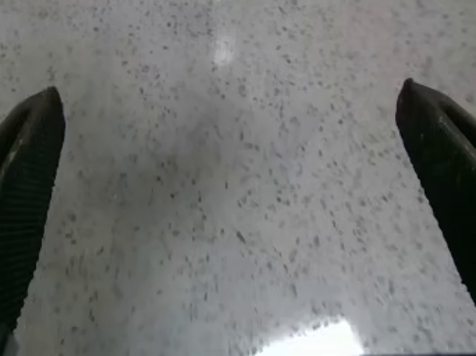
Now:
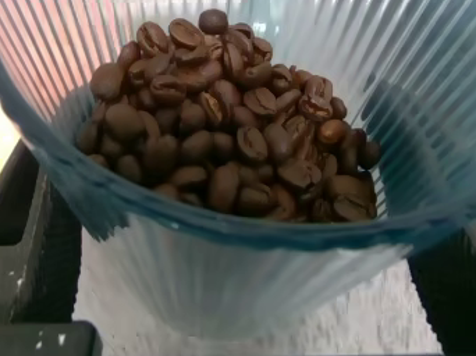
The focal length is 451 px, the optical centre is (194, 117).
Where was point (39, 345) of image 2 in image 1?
on the gripper
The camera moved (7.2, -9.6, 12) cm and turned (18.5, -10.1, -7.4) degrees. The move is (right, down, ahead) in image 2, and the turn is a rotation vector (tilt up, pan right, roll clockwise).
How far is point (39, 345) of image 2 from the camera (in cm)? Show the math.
Match in image 1: it moves with the camera, so can't triangulate
Depth by eye ≈ 6.0 cm
